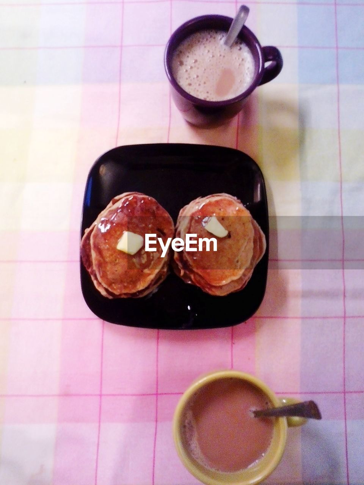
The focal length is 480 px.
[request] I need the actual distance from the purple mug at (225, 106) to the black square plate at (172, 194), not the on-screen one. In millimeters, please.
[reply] 98 mm
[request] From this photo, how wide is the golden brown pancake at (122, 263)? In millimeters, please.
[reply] 75 mm
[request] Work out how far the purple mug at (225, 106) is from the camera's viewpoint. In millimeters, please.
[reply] 393 mm
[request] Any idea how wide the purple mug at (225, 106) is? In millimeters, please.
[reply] 83 mm
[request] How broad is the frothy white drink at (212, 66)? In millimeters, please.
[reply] 70 mm
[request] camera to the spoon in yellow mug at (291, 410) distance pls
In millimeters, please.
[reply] 368 mm
